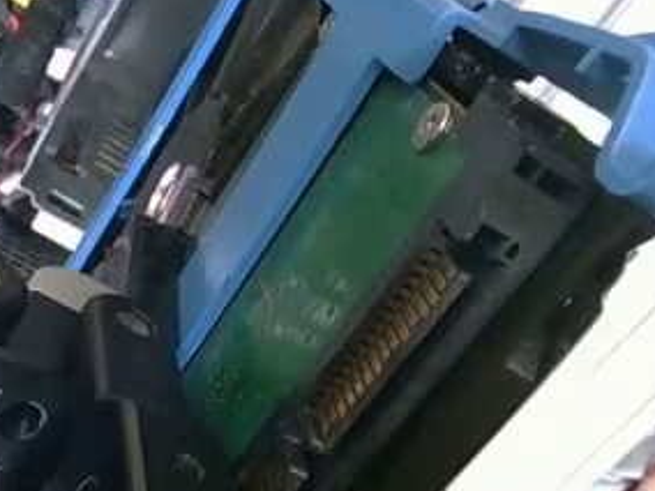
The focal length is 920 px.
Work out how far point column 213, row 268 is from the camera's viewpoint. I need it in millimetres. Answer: Somewhere near 135 mm.
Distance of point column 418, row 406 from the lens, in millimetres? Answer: Somewhere near 99 mm.
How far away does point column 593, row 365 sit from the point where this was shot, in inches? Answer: 19.4 in.
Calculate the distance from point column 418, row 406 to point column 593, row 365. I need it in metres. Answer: 0.416 m or so.
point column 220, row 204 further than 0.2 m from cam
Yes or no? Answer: No
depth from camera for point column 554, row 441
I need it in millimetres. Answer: It's about 513 mm away.
